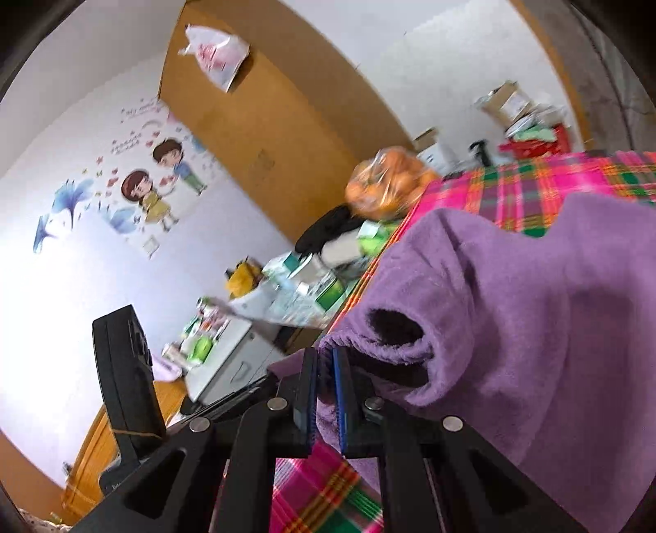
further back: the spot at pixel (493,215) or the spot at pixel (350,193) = the spot at pixel (350,193)
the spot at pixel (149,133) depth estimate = 109 centimeters
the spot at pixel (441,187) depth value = 42 centimeters
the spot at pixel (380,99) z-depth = 106 centimeters
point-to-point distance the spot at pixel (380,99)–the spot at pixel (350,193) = 81 centimeters
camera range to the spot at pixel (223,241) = 141 centimeters
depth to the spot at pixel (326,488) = 16 centimeters
